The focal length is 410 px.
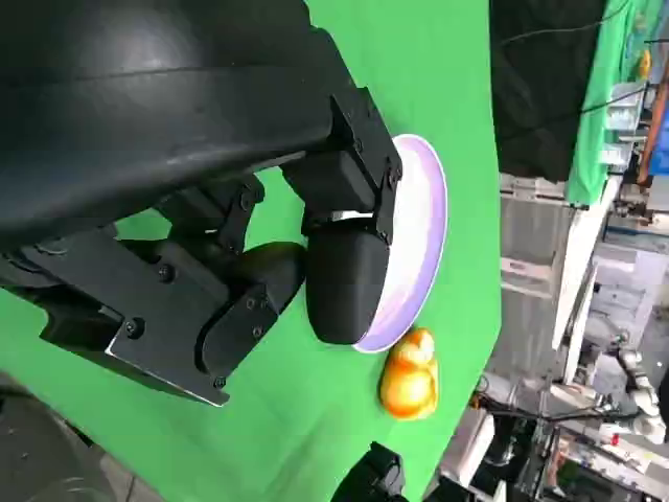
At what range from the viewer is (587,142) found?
96.3cm

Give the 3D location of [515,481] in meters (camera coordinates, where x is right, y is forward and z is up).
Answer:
(1.231, 2.857, -1.613)

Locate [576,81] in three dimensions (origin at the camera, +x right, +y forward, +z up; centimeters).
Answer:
(51.8, 89.3, 37.8)

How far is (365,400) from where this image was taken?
1.421 ft

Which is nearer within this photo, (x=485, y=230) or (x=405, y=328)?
(x=405, y=328)

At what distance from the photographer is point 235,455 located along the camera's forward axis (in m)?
0.29

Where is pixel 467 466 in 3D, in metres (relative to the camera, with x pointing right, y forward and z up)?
(0.664, 2.126, -1.120)

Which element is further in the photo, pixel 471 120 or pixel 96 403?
pixel 471 120

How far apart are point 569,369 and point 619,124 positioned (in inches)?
84.55

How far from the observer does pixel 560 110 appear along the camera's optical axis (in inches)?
37.36

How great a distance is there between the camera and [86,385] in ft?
0.64

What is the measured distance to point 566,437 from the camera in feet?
9.09

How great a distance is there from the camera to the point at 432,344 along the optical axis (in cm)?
48.9

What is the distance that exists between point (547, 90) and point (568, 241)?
1.556 feet

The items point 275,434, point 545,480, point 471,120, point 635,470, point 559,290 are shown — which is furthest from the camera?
point 545,480

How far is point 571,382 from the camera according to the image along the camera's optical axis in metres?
2.71

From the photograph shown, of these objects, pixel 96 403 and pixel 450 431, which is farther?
pixel 450 431

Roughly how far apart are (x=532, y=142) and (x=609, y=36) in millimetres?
277

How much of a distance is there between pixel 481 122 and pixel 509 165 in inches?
24.73

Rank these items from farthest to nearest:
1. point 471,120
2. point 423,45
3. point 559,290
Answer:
point 559,290 > point 471,120 > point 423,45

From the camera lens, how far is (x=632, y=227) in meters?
6.20

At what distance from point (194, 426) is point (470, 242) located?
467mm

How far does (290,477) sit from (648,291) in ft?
23.28
